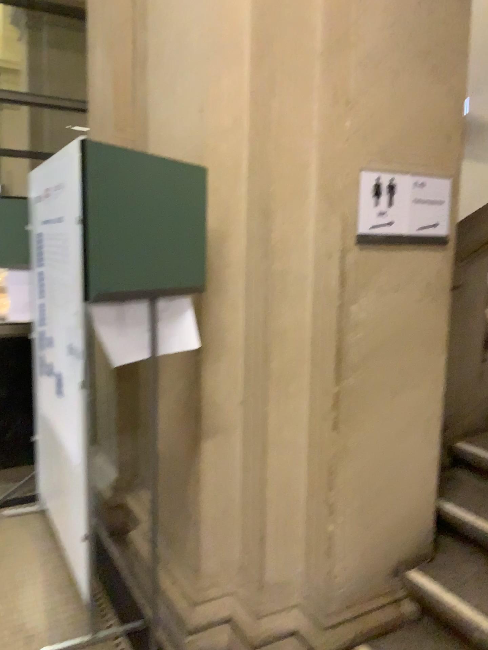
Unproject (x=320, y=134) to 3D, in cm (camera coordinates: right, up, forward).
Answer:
(26, 64, 185)

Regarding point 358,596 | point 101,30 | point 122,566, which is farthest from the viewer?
point 101,30

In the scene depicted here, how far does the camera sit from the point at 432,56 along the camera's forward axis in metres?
1.89

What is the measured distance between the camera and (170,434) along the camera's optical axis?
87.9 inches

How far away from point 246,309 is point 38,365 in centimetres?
151

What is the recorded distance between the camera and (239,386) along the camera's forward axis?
6.78 feet

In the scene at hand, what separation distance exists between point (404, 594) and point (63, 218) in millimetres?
1982

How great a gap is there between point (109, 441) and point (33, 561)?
67cm

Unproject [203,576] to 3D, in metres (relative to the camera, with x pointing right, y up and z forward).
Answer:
(-0.16, -0.97, 2.08)

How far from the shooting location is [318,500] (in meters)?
1.97

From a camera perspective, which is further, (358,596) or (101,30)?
(101,30)

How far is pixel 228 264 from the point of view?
6.51ft

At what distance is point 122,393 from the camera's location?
9.64 ft

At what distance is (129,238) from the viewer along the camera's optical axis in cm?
149

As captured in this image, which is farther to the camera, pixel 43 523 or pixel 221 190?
pixel 43 523

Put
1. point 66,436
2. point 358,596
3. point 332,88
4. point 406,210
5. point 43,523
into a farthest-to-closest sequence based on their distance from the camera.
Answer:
point 43,523 > point 66,436 > point 358,596 > point 406,210 > point 332,88

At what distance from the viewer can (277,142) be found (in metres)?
1.81

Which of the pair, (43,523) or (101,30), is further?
(43,523)

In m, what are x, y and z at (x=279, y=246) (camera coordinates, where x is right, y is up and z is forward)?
(0.12, 0.26, 1.88)

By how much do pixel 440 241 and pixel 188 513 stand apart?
4.56 feet

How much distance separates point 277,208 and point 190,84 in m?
0.54

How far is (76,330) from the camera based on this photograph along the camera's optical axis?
6.77 ft

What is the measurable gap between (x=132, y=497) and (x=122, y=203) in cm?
196
